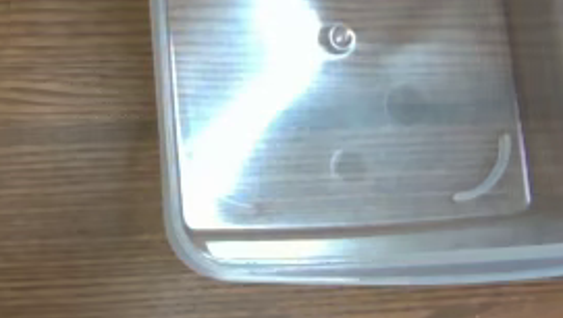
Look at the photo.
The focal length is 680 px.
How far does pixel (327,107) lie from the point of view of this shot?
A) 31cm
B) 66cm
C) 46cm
A
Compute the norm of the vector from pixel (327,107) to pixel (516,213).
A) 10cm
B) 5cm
A
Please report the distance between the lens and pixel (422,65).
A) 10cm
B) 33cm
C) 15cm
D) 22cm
B
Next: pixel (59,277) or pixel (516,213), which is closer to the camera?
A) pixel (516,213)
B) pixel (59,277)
B
